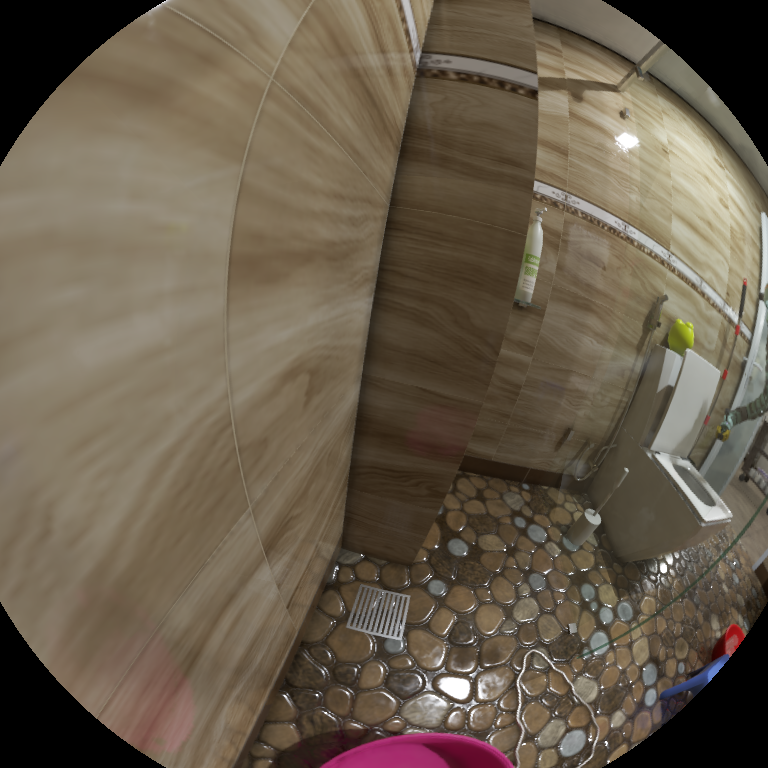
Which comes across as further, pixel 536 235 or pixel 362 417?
pixel 536 235

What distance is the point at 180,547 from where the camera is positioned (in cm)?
10.4

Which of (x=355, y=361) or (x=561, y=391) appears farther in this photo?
(x=561, y=391)

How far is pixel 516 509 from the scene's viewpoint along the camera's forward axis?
96.5 centimetres

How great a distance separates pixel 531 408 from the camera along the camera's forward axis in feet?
3.264

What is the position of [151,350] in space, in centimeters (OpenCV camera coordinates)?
(-9.7, -1.4, 8.1)

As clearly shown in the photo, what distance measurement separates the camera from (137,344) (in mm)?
73

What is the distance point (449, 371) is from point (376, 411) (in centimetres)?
16.0

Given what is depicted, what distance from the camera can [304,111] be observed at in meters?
0.105

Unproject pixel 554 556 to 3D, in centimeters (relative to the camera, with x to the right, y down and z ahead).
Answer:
(65.7, 66.5, 72.4)

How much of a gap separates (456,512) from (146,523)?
1.040 m

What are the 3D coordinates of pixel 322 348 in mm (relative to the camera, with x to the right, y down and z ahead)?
(-65, -38, 275)

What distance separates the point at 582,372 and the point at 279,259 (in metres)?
1.154

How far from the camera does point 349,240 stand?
0.263 m

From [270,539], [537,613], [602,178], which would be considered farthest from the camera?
[602,178]

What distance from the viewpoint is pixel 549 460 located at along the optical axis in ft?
3.479

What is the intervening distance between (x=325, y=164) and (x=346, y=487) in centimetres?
61.2

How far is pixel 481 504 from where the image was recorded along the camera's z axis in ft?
3.234

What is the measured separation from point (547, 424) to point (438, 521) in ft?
2.041

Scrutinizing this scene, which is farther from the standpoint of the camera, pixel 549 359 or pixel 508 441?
pixel 508 441

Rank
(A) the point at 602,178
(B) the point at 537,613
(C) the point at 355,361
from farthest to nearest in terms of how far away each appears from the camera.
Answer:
1. (A) the point at 602,178
2. (B) the point at 537,613
3. (C) the point at 355,361

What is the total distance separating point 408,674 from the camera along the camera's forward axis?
14.53 inches

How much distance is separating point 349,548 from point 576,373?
1073mm
